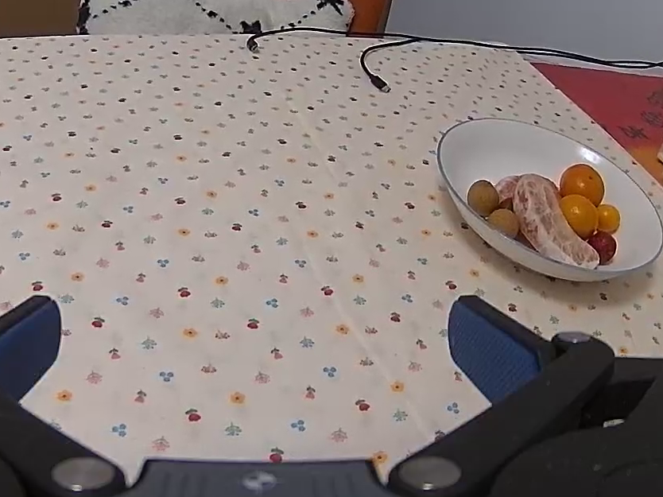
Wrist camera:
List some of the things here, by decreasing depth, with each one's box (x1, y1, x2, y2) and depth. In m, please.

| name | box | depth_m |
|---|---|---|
| orange fruit | [560, 164, 605, 206] | 0.452 |
| orange fruit | [597, 204, 621, 234] | 0.439 |
| orange fruit | [560, 194, 598, 239] | 0.413 |

